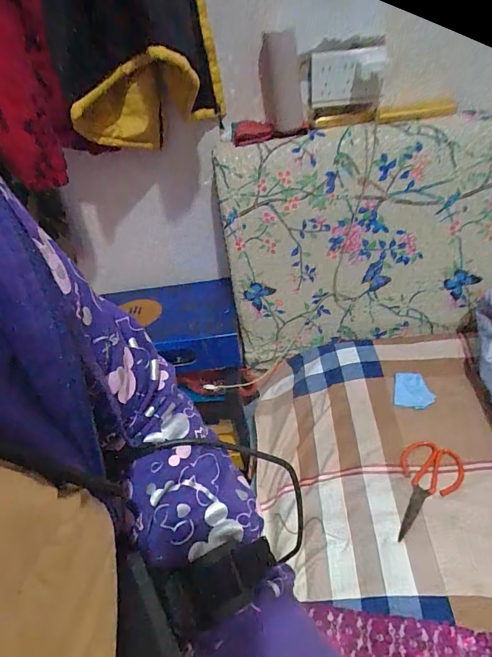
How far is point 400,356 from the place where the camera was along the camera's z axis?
89.3cm

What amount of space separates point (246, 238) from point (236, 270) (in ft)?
0.280

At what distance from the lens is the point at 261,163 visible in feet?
2.598

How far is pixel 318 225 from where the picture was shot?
821 mm

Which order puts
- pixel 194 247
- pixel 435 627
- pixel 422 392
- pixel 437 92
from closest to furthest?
pixel 435 627
pixel 437 92
pixel 422 392
pixel 194 247

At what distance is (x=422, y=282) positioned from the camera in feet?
2.824

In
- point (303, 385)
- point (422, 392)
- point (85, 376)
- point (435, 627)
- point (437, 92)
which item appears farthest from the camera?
point (303, 385)

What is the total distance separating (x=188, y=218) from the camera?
101.1 centimetres

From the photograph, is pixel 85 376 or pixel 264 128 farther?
pixel 264 128

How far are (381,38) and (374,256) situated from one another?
39.1 centimetres

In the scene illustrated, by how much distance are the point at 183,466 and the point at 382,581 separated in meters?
0.544

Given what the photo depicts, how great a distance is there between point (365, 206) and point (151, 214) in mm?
578

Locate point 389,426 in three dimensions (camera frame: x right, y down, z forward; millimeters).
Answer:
(290, 197, 802)

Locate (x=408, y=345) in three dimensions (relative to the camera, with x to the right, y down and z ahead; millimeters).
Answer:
(374, 38, 915)

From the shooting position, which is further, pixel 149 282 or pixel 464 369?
pixel 149 282

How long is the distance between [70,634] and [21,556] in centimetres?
4.3

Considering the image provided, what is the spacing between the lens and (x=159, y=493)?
253 millimetres

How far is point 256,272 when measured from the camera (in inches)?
35.86

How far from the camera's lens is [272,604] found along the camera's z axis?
0.227 metres

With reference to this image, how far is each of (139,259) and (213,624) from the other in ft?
3.546

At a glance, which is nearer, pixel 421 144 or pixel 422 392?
pixel 421 144

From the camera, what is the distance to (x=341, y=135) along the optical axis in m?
0.743

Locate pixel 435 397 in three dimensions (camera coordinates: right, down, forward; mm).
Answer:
(393, 143, 823)
